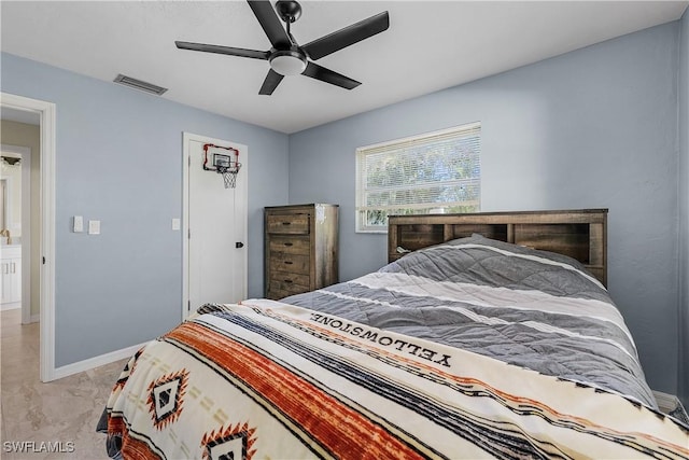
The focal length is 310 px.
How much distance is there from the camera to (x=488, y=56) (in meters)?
2.37

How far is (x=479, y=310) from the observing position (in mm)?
1425

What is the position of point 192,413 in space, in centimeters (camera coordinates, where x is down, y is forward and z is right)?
(50, 86, -42)

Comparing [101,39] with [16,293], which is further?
[16,293]

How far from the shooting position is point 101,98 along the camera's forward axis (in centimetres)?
274

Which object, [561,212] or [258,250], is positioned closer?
[561,212]

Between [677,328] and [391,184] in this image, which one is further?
[391,184]

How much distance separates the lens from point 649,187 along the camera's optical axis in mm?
2039

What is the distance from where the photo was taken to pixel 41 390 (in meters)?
2.29

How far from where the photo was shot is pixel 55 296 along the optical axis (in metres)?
2.49

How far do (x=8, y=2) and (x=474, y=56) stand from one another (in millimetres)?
2961

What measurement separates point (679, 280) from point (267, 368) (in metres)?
2.54

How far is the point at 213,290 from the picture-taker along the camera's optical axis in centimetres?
357

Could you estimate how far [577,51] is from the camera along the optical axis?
2.29 meters

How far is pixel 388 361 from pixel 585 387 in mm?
468

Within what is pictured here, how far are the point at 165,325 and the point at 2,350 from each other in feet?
4.77

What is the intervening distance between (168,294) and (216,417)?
9.16 ft

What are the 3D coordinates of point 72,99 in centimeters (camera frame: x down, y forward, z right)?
(-107, 259, -224)

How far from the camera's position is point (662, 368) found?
6.67ft

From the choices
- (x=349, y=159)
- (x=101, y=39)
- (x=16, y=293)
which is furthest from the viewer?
(x=16, y=293)

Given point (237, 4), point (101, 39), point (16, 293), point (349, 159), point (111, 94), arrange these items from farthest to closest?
point (16, 293) → point (349, 159) → point (111, 94) → point (101, 39) → point (237, 4)

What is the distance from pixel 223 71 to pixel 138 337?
2.54 meters

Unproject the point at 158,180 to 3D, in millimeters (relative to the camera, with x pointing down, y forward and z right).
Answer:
(-493, 3123, -1847)
